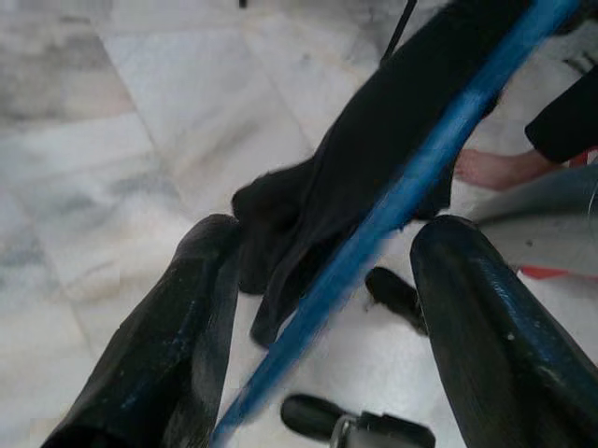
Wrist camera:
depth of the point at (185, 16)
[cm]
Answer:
93.7 cm.
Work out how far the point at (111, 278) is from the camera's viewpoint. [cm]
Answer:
71.5 cm.
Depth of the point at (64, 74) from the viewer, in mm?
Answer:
855 mm.
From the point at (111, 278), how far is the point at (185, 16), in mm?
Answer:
678 mm.
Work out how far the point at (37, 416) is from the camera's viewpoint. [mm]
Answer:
630 mm.
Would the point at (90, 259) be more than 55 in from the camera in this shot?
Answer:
Nope.
